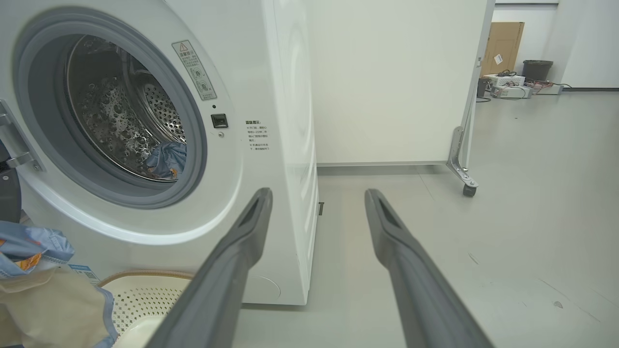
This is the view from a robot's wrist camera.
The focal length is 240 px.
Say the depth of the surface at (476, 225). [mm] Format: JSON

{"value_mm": 792}

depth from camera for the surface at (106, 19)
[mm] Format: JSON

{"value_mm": 294}

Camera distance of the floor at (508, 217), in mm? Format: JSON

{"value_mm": 810}

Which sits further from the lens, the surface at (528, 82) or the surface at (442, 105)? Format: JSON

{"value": "surface at (528, 82)"}

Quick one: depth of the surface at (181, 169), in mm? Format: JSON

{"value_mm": 528}

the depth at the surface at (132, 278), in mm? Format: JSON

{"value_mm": 521}

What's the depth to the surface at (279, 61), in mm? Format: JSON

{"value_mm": 319}

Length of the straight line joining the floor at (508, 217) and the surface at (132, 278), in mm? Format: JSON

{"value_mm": 1131}

